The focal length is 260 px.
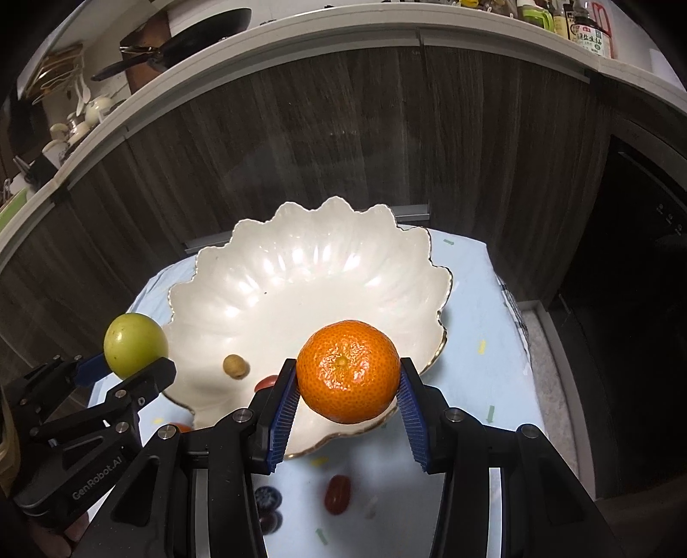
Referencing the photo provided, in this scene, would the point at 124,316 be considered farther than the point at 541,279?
No

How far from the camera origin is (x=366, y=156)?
1.356 ft

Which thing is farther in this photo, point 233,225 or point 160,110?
point 233,225

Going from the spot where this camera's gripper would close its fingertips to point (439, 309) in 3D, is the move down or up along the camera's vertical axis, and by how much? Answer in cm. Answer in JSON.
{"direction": "up", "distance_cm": 2.6}

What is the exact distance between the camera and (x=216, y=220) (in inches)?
20.36

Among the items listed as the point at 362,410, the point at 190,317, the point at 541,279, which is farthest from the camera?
the point at 541,279

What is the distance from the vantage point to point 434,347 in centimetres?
16.7

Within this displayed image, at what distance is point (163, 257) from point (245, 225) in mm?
473

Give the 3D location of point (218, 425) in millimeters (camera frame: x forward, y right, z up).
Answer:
(70, -41, -41)

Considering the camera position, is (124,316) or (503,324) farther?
(503,324)

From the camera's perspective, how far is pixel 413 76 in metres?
0.296

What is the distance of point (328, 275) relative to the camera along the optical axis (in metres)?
0.313

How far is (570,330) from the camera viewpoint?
51.8 cm

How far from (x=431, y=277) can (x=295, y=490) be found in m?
0.214

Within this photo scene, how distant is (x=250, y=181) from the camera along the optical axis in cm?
45.1

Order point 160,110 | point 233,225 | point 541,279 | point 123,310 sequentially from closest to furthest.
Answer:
point 160,110
point 233,225
point 541,279
point 123,310

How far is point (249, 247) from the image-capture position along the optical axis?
31.4cm

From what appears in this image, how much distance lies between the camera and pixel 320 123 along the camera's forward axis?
0.368 meters

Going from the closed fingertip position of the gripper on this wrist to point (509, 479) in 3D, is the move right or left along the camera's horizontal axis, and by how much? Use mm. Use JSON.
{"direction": "right", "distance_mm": 49}

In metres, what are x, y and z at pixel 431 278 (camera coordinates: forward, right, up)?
(0.222, 0.073, 0.015)

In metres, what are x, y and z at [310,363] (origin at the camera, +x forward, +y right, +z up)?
(0.103, -0.015, -0.027)

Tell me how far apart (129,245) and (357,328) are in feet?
2.567

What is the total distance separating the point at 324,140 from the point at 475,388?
0.421m

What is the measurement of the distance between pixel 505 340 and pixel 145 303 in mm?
501

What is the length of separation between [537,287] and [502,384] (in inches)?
24.44

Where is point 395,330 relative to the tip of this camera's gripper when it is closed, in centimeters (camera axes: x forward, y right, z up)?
(11.3, 4.4, 0.4)

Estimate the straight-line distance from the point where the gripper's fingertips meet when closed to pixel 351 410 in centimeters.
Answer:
3.5
